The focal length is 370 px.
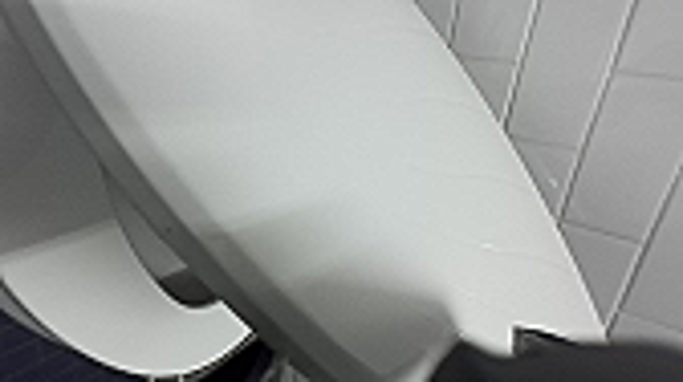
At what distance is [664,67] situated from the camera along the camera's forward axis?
30.5cm

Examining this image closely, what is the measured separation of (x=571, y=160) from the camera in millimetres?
362

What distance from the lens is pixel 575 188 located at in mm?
368

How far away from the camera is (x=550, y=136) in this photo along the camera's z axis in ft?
1.212

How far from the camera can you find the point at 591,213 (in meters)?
0.369

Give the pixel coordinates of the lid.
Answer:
[335, 172]
